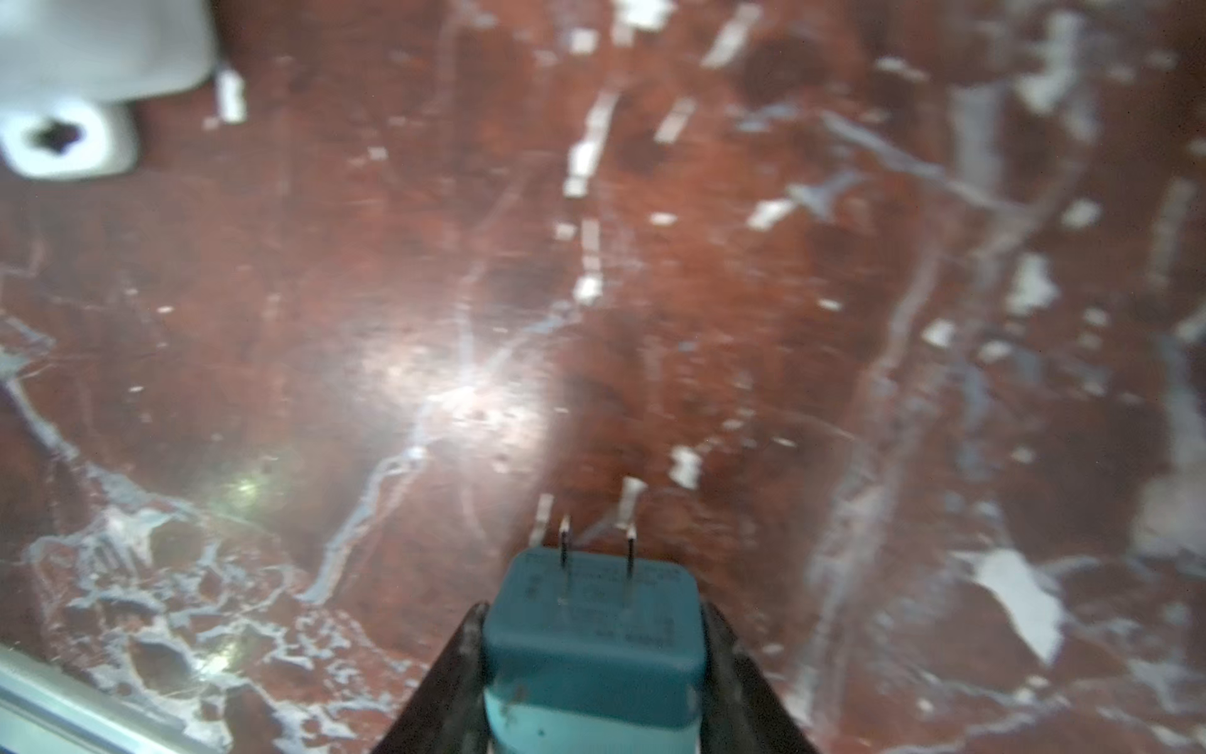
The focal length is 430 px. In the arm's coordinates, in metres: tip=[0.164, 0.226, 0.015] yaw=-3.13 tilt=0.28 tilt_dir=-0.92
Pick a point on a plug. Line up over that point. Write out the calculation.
Plug: pixel (588, 652)
Where the gripper would land: (582, 622)
Gap right in the image ≈ 0.004 m
Gap up in the image ≈ 0.012 m (measured in the arm's xy plane; from this camera angle, the point appears below the landing spot)
Image right, in the arm's axes = (cos(yaw), sin(yaw)) = (cos(-3.13), sin(-3.13)) = (-1.000, -0.012)
Image up, in the arm's axes = (-sin(yaw), cos(yaw)) = (0.012, -1.000)
Move = gap right × image right + gap up × image up = 0.004 × (-1.000, -0.012) + 0.012 × (0.012, -1.000) = (-0.004, -0.012) m
Target = tip + move = (0.164, 0.226) + (-0.004, -0.012) = (0.160, 0.214) m
Length of the move = √((-0.004)² + (-0.012)²) = 0.013 m
Already lined up (within 0.02 m)? 0.013 < 0.02, so yes
